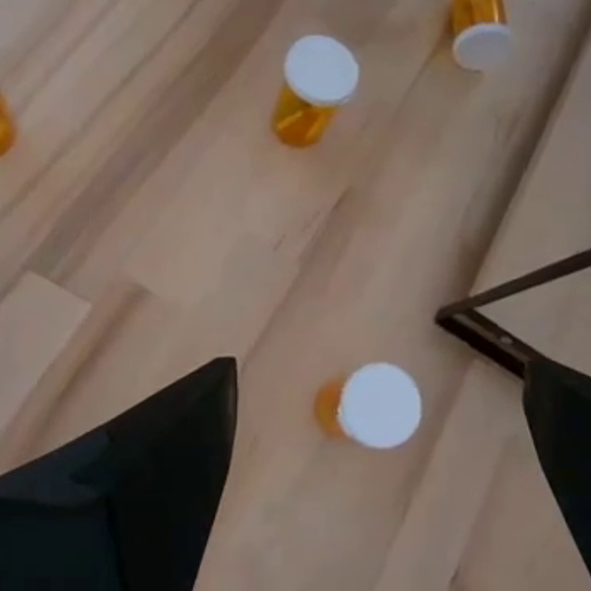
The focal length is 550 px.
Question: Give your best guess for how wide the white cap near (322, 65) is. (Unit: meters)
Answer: 0.045 m

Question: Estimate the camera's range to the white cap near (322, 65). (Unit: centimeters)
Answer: 33.3 cm

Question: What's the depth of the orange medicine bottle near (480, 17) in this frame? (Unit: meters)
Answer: 0.423 m

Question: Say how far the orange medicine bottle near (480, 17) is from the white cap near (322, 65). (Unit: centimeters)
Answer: 16.7 cm

